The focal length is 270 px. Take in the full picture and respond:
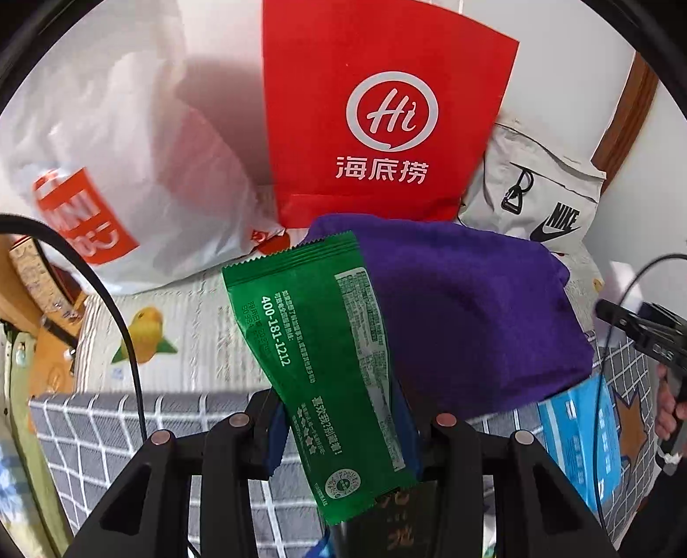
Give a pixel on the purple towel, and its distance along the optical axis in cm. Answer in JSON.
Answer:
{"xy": [469, 312], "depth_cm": 27.5}

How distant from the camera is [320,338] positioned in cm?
9.5

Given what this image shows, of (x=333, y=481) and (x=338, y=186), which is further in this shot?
(x=338, y=186)

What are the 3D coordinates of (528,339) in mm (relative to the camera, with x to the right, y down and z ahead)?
(220, 67, 259)

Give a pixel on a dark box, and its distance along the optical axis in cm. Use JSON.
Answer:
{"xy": [390, 522], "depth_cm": 11.2}

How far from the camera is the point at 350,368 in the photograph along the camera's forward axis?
9.8 centimetres

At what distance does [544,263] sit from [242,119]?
1.523 ft

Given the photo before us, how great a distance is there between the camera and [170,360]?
0.212 m

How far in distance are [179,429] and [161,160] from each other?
0.675ft

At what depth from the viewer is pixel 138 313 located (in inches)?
9.18

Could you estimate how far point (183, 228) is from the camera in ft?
0.642

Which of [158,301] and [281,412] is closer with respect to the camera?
[281,412]

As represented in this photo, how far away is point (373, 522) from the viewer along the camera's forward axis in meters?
0.112

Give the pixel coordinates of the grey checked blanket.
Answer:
[105, 439]

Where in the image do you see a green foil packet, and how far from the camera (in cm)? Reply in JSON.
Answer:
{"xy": [320, 360], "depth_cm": 9.5}

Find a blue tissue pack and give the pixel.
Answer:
(583, 435)

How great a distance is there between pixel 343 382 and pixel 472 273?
26.8 centimetres

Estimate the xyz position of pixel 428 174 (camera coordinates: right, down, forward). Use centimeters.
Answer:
(9.2, -11.4, 26.7)

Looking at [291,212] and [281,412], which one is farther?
[291,212]

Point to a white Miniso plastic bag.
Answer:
[105, 180]

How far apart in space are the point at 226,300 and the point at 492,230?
1.131ft

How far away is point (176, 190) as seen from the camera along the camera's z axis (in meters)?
0.165

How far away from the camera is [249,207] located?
275 mm
